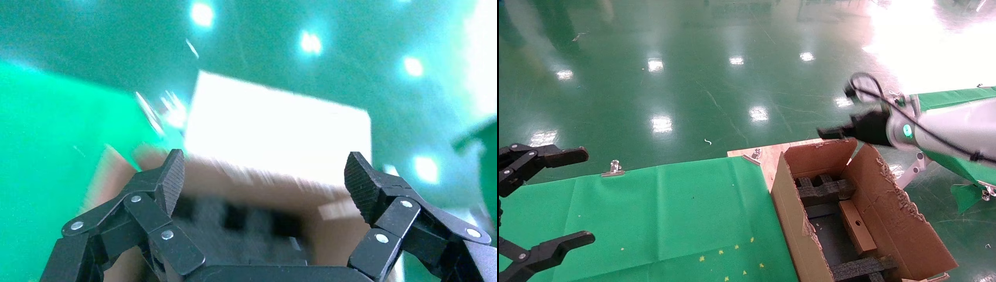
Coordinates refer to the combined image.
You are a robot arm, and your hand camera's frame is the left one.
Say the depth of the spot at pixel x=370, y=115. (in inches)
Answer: 22.1 inches
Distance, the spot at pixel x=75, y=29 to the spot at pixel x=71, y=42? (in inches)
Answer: 1.3 inches
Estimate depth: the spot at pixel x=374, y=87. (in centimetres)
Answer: 58.2 centimetres
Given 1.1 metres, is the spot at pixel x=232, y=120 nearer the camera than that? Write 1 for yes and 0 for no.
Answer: 1
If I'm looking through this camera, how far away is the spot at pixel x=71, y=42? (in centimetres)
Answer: 50.9 centimetres
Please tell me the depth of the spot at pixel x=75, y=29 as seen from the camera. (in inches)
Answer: 20.4 inches
